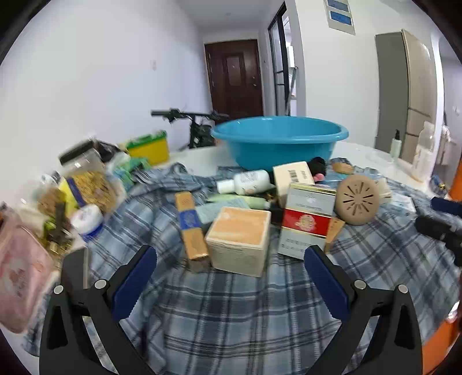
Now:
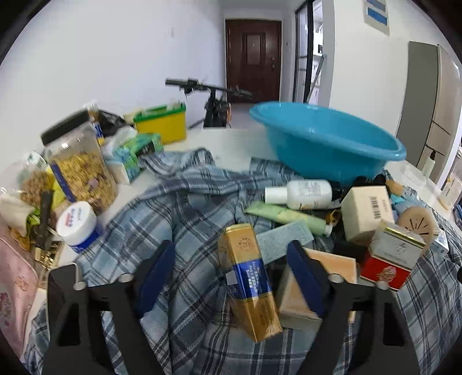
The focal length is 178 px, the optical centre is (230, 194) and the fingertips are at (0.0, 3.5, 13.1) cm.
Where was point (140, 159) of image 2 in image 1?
[132, 174]
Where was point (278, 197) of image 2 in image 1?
[228, 187]
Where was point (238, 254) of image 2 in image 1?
[180, 207]
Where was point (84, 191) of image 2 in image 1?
[93, 198]
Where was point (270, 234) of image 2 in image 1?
[212, 205]
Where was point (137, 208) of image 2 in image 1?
[130, 202]
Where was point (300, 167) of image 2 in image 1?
[252, 166]
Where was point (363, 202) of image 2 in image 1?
[282, 175]
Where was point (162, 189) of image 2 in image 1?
[146, 189]
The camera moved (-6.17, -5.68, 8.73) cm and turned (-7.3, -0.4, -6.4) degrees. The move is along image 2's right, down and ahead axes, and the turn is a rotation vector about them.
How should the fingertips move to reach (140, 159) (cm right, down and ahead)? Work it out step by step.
In image 1: (132, 174)
Lens distortion: significant, but it mostly cancels in the depth
With the camera's turn undone = (132, 174) rotated by (7.3, 0.4, 6.4) degrees = (135, 140)
Shift in y = 140 - 159 = -19 px
Pixels from centre = 140 - 194 = -54 px
Depth = (focal length * move down - pixels from centre * move ahead) / shift = (178 * (-5.68) - (-54) * 8.73) / (-19) = (-1011.04 - (-471.42)) / (-19) = -539.62 / (-19) = 28.4 cm
Right of the camera ≈ -16.1 cm
Down from the camera ≈ -6.3 cm
Offset = (right, down, depth) - fingertips = (-16.1, -6.3, 28.4) - (0.0, 3.5, 13.1) = (-16.1, -9.8, 15.3) cm
Would the fingertips close on that exact spot? no
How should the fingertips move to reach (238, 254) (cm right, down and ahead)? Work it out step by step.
In image 1: (180, 207)
Lens distortion: small
With the camera's turn undone = (180, 207) rotated by (7.3, 0.4, 6.4) degrees = (181, 179)
Shift in y = 179 - 254 = -75 px
Pixels from centre = 179 - 194 = -15 px
Depth = (focal length * move down - pixels from centre * move ahead) / shift = (178 * (-5.68) - (-15) * 8.73) / (-75) = (-1011.04 - (-130.95)) / (-75) = -880.09 / (-75) = 11.7 cm
Right of the camera ≈ 0.6 cm
Down from the camera ≈ 4.2 cm
Offset = (right, down, depth) - fingertips = (0.6, 4.2, 11.7) - (0.0, 3.5, 13.1) = (0.6, 0.7, -1.4) cm
Would the fingertips close on that exact spot? yes
